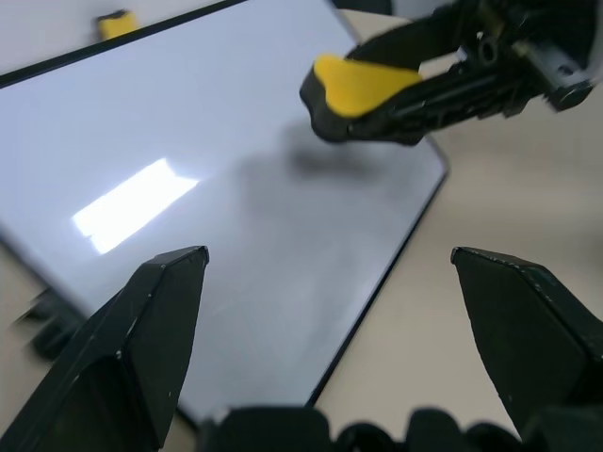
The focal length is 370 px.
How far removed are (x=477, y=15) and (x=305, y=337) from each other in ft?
0.589

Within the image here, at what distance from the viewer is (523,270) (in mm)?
75

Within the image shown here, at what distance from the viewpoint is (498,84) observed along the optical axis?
150 millimetres

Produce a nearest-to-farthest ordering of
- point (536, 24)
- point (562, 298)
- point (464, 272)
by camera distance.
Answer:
point (562, 298)
point (464, 272)
point (536, 24)

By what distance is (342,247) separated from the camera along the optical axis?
0.239 m

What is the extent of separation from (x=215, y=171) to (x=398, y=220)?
137 millimetres

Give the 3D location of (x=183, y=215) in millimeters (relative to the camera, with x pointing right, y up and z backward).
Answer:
(-60, 6, -190)

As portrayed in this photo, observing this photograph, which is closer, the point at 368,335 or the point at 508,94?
the point at 508,94

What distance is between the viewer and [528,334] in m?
0.072

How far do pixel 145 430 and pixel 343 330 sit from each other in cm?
16.3

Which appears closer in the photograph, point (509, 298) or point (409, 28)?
point (509, 298)

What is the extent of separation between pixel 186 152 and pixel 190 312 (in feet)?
0.439

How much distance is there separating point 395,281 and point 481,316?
0.155m

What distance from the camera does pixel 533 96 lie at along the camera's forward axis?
0.157 m

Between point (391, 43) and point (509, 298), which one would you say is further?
point (391, 43)

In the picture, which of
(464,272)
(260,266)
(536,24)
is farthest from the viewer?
(260,266)

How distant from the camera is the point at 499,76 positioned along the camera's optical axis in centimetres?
14.8

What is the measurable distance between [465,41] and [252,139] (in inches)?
4.89

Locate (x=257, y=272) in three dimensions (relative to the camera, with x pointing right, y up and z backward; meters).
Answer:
(-0.024, -0.025, -0.204)

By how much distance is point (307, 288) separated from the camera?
8.58 inches

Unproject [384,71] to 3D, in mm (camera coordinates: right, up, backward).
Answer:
(38, 71, -167)

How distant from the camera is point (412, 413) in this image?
6.0 centimetres

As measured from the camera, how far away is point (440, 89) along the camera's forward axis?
16.0 centimetres
